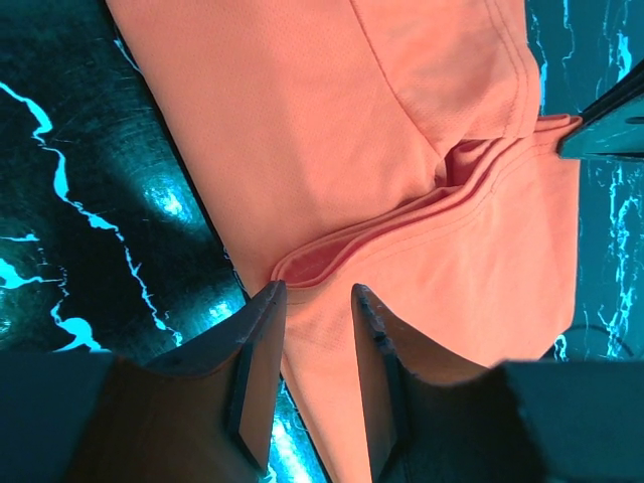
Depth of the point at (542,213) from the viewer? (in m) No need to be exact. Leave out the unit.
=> 0.26
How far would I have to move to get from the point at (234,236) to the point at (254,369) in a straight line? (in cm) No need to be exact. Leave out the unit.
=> 7
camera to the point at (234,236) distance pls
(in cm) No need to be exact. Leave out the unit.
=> 16
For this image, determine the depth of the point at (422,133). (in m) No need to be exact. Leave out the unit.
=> 0.18
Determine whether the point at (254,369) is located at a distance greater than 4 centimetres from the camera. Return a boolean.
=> true
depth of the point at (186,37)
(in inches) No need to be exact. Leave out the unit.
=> 5
